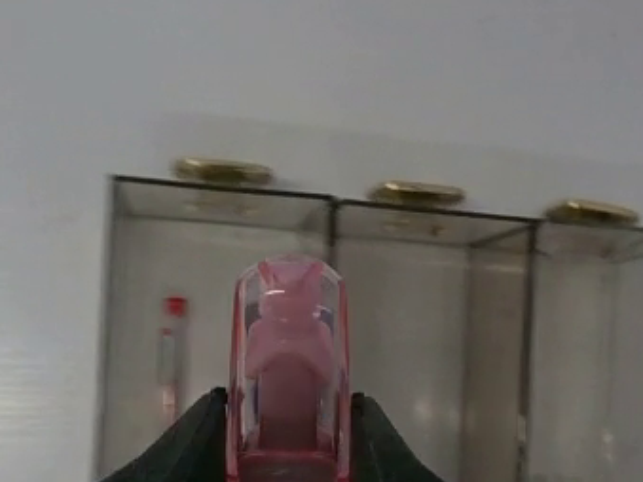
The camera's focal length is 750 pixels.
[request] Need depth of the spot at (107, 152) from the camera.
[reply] 0.318 metres
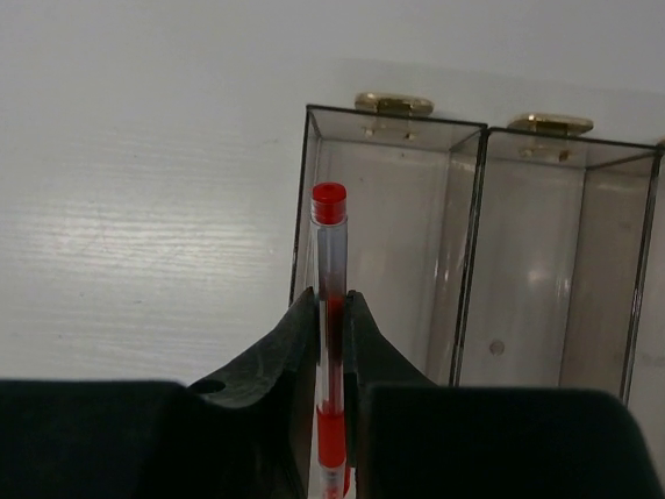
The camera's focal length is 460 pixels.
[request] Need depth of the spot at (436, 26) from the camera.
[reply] 0.253 metres
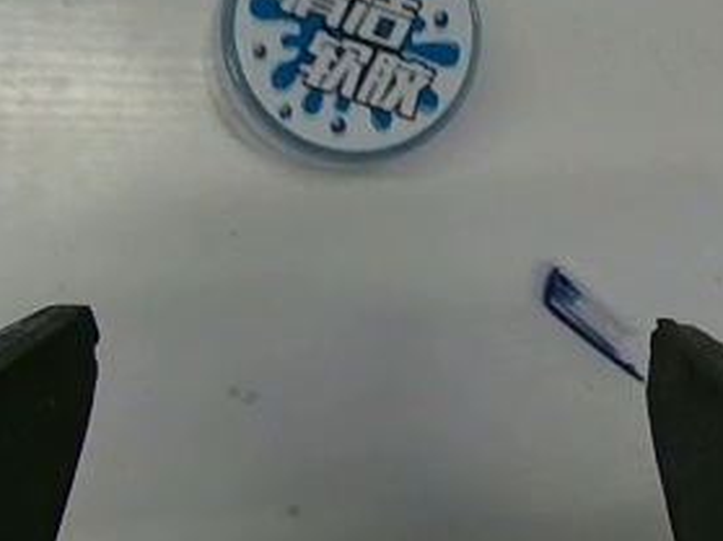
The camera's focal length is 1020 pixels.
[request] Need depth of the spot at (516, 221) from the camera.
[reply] 0.326 metres
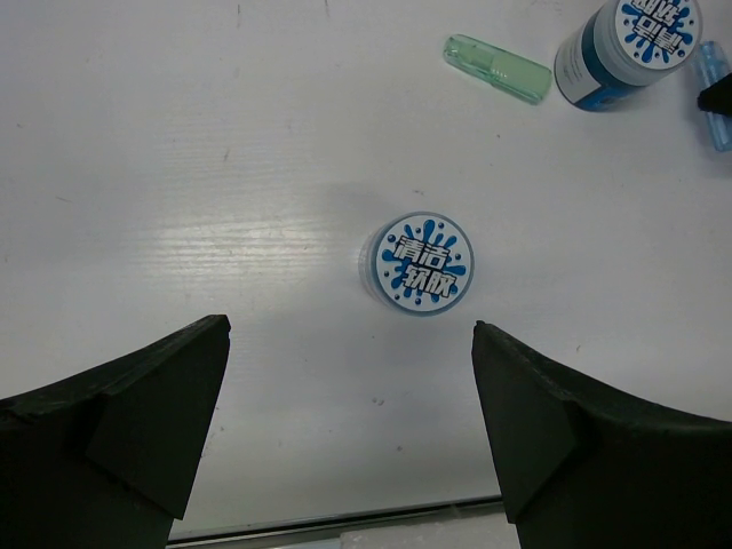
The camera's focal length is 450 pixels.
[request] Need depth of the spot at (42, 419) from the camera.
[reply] 0.066 metres
